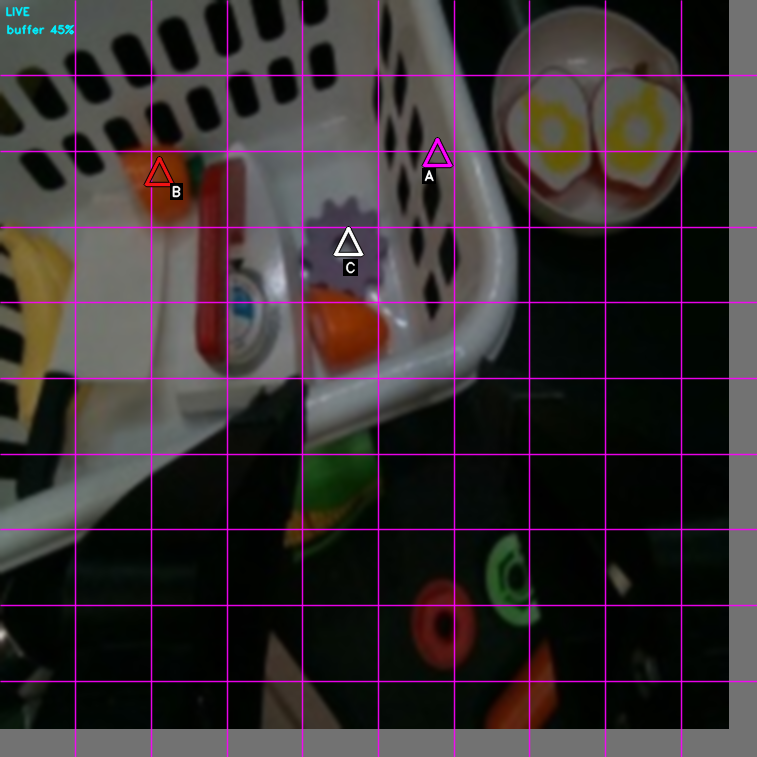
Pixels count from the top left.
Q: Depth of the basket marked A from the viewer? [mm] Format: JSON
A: {"estimate_mm": 223}
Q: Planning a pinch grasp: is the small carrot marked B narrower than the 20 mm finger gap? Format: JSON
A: {"estimate": false}
